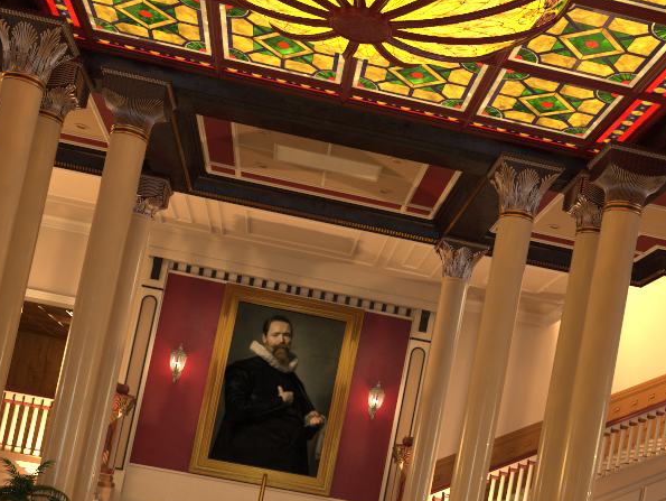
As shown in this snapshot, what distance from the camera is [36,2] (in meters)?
9.54

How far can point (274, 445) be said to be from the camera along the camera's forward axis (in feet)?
56.4

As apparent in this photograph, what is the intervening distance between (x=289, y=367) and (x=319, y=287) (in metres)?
1.52

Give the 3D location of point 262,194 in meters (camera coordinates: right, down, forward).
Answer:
(-0.96, -0.72, 13.57)

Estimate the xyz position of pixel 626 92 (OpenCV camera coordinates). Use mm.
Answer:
(2555, -1360, 8810)

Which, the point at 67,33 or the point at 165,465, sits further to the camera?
the point at 165,465

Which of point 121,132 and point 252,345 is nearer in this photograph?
point 121,132

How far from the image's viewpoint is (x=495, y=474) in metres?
13.8

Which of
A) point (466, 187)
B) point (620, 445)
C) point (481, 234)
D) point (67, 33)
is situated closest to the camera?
point (67, 33)

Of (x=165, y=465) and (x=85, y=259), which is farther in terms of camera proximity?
(x=165, y=465)

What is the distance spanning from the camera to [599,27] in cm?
796

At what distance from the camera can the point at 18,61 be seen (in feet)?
29.8

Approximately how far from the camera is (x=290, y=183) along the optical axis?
13266mm

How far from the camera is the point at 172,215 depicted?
1647 centimetres

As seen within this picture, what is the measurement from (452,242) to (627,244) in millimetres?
4108

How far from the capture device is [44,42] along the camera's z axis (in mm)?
9089

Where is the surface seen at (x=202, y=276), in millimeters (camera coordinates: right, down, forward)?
(-2338, 490, 17809)

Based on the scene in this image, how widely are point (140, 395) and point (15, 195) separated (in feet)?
28.9

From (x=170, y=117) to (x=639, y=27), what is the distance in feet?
16.9

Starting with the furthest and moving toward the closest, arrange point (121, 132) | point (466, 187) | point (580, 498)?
point (466, 187) → point (121, 132) → point (580, 498)

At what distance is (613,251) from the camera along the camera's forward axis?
9093 mm

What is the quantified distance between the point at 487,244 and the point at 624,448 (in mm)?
7054

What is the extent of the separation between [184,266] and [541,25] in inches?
440
